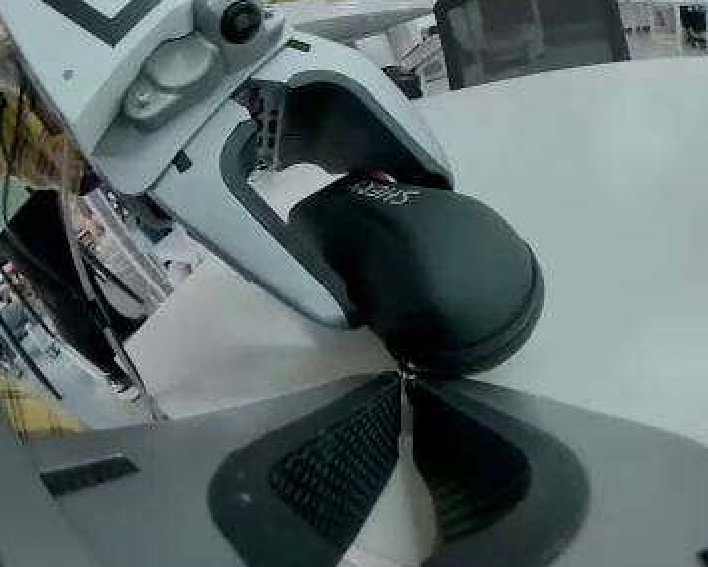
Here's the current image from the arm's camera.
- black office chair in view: Yes
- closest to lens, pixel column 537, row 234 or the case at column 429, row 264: The case at column 429, row 264
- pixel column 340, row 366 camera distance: 165 mm
